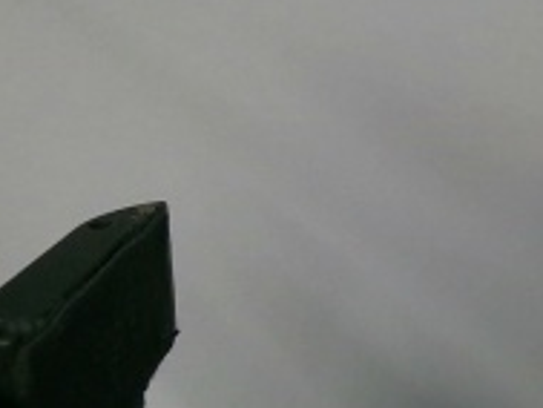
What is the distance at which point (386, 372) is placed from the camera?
0.477 feet

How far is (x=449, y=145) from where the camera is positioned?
0.170 meters

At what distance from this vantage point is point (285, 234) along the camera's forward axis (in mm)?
169

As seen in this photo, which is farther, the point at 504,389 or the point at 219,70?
the point at 219,70

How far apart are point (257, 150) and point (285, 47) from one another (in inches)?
1.57

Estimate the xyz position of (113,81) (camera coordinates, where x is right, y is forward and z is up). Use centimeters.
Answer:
(-5.0, 21.1, 4.0)

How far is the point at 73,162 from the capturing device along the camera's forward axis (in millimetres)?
198

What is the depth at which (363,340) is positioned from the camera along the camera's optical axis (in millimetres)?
150

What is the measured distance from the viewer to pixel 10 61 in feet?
0.740

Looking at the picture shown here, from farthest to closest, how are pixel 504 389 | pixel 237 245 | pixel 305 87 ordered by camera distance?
pixel 305 87, pixel 237 245, pixel 504 389

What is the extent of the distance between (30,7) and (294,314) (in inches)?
6.15

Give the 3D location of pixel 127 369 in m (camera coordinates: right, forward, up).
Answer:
(-0.017, 0.083, -0.021)

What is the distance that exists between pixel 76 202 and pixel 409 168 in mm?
96

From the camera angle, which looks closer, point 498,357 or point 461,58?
point 498,357

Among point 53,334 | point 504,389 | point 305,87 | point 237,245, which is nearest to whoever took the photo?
point 53,334

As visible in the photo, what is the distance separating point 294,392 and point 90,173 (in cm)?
9.1

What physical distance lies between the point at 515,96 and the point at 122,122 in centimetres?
12.0

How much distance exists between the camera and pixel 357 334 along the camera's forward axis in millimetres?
151

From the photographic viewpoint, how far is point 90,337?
0.075 meters

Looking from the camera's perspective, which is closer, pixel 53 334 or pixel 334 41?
pixel 53 334

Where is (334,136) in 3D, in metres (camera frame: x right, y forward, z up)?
(0.019, 0.181, 0.020)

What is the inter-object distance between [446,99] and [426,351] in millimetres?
75

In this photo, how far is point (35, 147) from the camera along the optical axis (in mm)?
204
